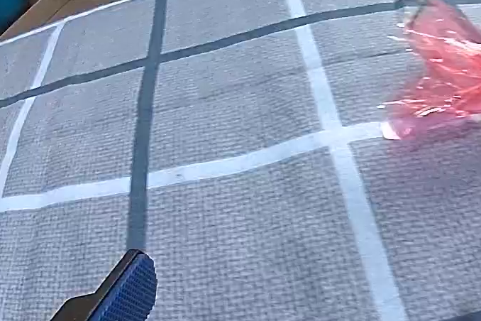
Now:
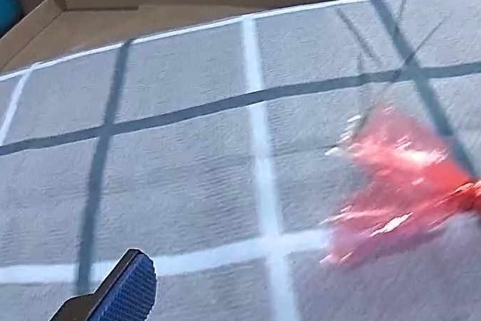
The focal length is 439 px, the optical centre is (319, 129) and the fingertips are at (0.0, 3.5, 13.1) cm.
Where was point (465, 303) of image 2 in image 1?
out of view
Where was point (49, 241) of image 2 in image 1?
[98, 160]
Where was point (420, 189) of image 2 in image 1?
[469, 76]
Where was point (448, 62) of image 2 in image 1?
out of view
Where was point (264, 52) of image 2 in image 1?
out of view
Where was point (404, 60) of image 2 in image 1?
out of view
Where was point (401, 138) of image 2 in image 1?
[448, 32]
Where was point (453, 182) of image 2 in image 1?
out of view
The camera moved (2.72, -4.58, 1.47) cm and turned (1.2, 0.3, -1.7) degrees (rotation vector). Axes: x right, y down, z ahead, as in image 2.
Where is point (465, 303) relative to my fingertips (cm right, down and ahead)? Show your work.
In image 1: out of view, so can't triangulate
Depth by eye ≈ 17.4 cm
Right of the camera ≈ 6.4 cm
Down from the camera ≈ 7.6 cm
From the fingertips = (right, down, depth) - fingertips = (6.4, 7.6, 17.4) - (0.0, 3.5, 13.1) = (6.4, 4.1, 4.3) cm
If I closed now, would that point be between the fingertips? no
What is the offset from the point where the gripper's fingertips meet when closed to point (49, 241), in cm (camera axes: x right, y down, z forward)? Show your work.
In image 1: (98, 160)
Lens distortion: too large to triangulate
Depth by eye ≈ 21.1 cm
Right of the camera ≈ -15.5 cm
Down from the camera ≈ 6.4 cm
From the fingertips = (right, down, depth) - fingertips = (-15.5, 6.4, 21.1) - (0.0, 3.5, 13.1) = (-15.5, 2.9, 8.0) cm
If I closed now, would that point be between the fingertips? no
